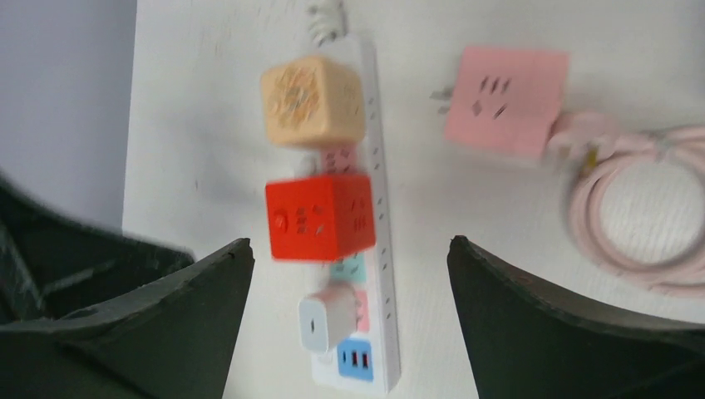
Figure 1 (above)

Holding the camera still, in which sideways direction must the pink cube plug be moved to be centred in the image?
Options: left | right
left
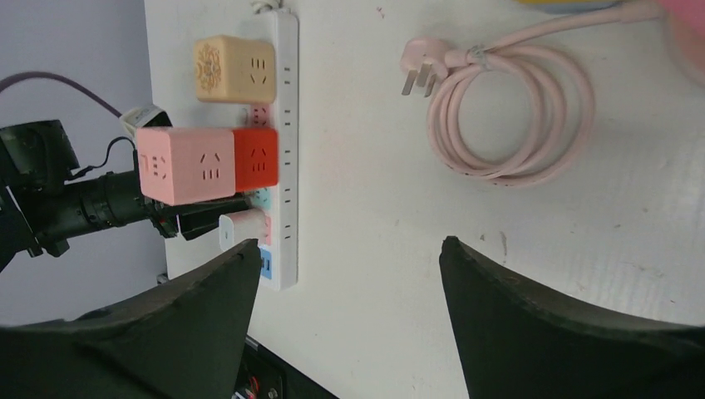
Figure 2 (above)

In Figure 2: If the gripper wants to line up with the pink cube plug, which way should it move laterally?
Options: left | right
left
